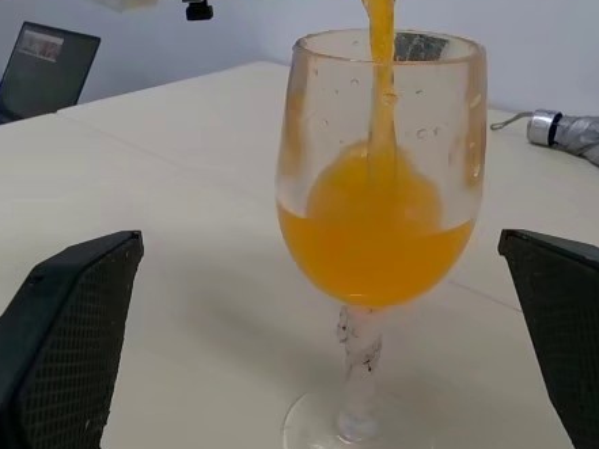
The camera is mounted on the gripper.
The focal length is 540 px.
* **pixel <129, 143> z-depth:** 22.1 in
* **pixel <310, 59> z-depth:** 6.2 in
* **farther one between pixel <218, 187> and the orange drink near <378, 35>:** pixel <218, 187>
